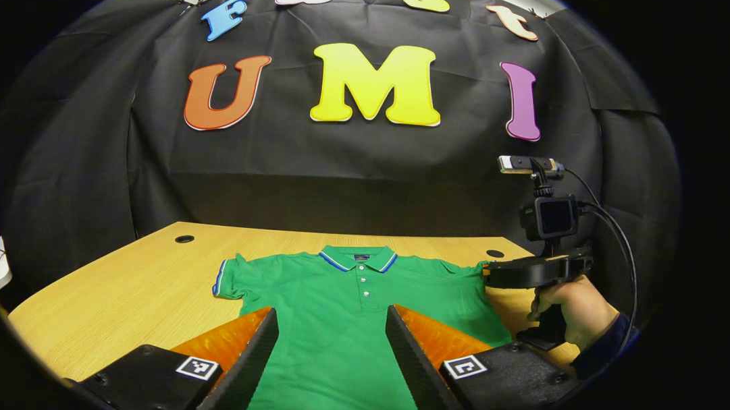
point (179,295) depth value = 227 mm
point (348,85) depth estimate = 499 mm
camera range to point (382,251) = 458 mm
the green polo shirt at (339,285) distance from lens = 335 mm
